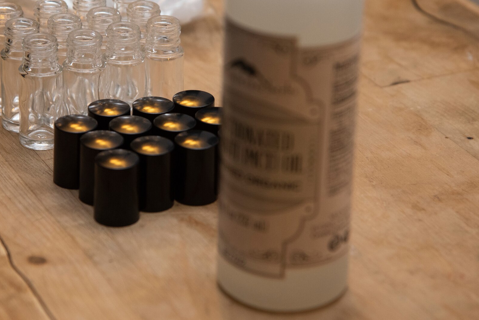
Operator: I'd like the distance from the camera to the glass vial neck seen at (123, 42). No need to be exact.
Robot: 21 inches.
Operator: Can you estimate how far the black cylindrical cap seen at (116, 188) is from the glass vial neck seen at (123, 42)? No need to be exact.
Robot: 3 inches.
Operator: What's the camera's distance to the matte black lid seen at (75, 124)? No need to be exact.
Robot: 20 inches.
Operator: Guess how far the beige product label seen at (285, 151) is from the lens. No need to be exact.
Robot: 16 inches.
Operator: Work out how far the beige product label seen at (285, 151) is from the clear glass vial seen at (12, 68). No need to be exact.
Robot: 7 inches.
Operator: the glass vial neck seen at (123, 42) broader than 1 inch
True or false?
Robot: False.
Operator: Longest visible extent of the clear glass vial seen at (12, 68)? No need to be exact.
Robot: 2 inches.
